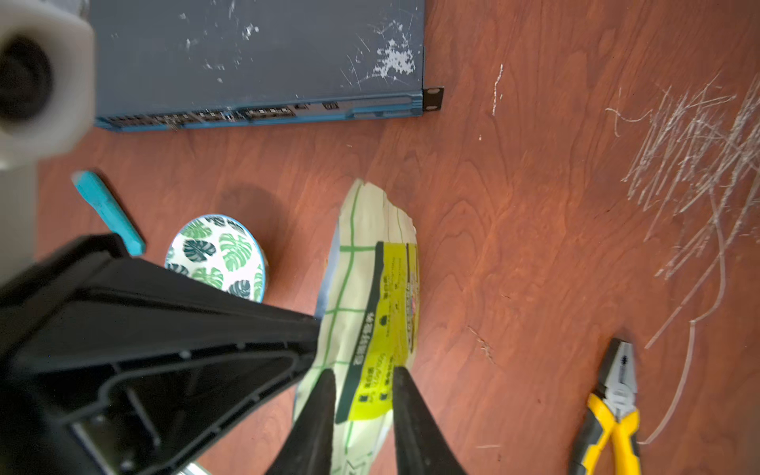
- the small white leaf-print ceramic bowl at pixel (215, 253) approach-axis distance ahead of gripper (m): 0.217
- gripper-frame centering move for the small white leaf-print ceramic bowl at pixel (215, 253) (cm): 18.8 left, 7.8 down
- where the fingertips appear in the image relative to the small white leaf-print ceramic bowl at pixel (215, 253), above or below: below
